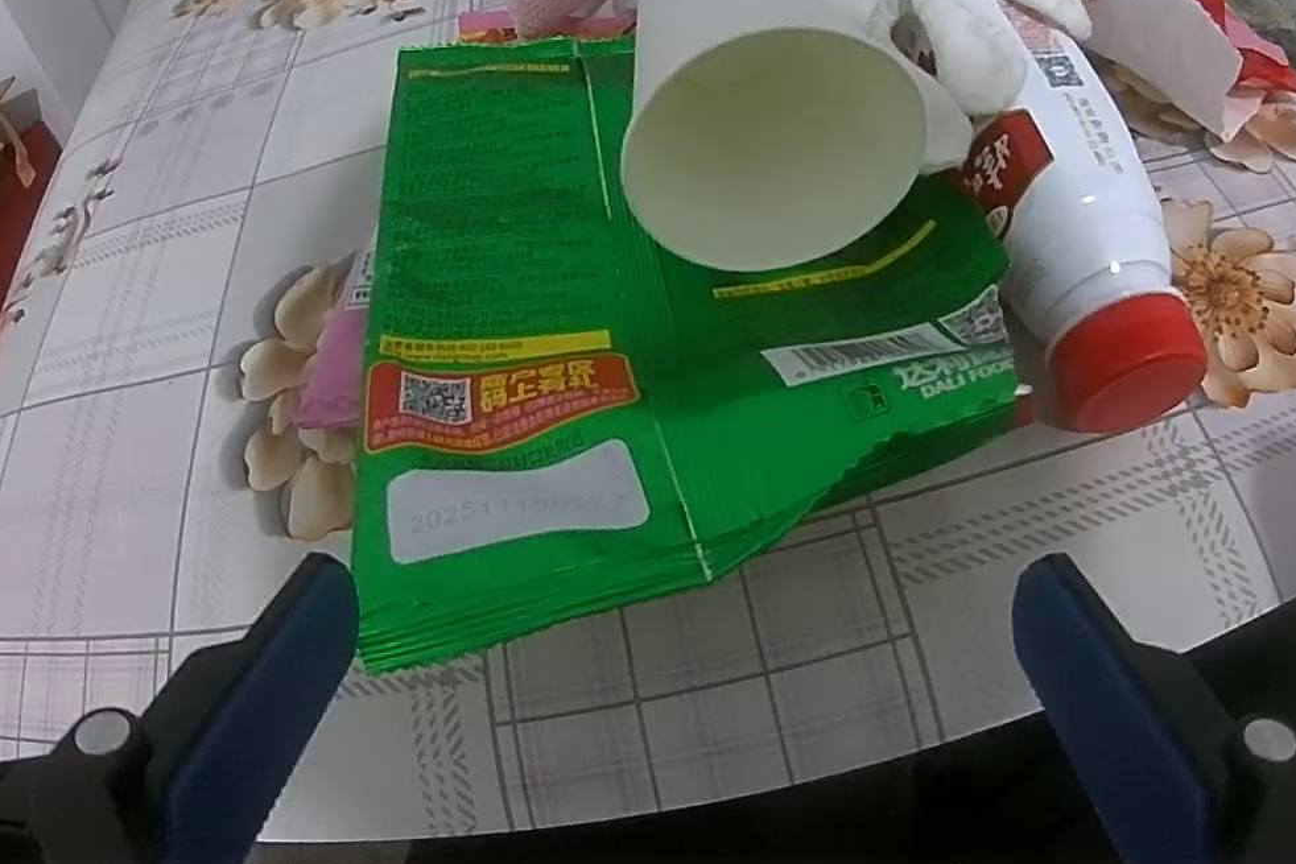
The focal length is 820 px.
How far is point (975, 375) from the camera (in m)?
0.156
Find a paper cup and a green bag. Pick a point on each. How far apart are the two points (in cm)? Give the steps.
Paper cup: pixel (775, 137), depth ≈ 18.5 cm
Green bag: pixel (591, 424), depth ≈ 16.2 cm
Difference in the image plane ≈ 7.6 cm
Depth difference = 18.5 - 16.2 = 2.3 cm
Distance = √(difference in the image plane² + depth difference²) = √(7.6² + 2.3²) = 7.9 cm
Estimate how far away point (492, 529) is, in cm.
14.2
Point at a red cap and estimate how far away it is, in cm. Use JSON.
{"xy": [1126, 364], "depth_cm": 16.6}
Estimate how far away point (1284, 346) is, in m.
0.208
